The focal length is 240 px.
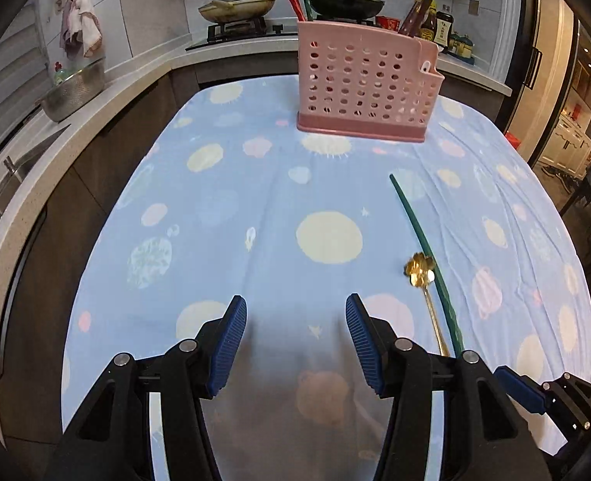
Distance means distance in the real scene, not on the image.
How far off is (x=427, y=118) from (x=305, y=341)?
0.311m

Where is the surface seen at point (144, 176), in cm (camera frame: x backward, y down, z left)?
(-24.6, -7.9, 18.8)

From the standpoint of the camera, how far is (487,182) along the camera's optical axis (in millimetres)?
242

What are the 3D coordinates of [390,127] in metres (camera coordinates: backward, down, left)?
(-0.271, -0.148, -0.126)

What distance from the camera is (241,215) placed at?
206 millimetres

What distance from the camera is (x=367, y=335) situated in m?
0.088

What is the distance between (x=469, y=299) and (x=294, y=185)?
194 mm

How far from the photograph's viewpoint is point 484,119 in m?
0.362

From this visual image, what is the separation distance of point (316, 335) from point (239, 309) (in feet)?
0.207

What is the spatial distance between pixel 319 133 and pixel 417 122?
13.7 centimetres

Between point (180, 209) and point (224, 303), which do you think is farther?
point (180, 209)

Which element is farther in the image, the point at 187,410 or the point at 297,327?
the point at 297,327

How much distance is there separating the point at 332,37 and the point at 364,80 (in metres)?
0.064

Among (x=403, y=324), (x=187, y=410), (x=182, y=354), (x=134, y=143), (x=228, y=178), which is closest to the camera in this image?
(x=187, y=410)

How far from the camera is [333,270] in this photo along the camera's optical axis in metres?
0.177

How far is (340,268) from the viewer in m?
0.178

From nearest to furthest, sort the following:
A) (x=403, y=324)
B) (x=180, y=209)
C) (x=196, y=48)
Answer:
(x=403, y=324)
(x=180, y=209)
(x=196, y=48)

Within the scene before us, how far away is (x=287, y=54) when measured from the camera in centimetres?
57.0

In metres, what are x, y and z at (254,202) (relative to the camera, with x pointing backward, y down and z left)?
(-0.215, -0.035, 0.038)

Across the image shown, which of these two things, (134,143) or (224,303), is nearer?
(224,303)

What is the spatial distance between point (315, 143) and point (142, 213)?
0.696 feet

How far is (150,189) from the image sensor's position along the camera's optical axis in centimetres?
23.2

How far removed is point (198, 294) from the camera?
0.543 feet
